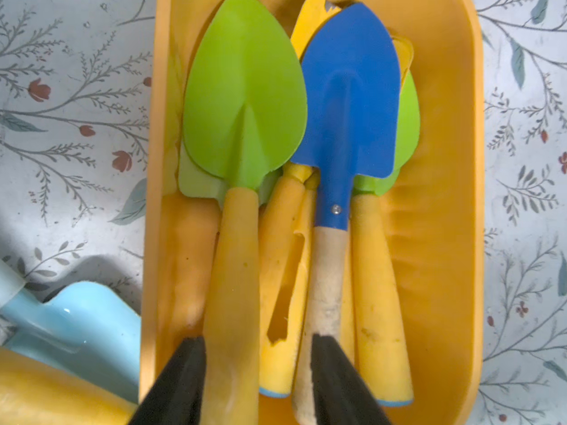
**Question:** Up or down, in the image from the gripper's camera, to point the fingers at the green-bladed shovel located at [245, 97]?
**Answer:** up

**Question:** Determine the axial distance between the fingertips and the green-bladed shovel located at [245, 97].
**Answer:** approximately 101 millimetres

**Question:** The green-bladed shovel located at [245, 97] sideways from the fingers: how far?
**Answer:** left 4 millimetres

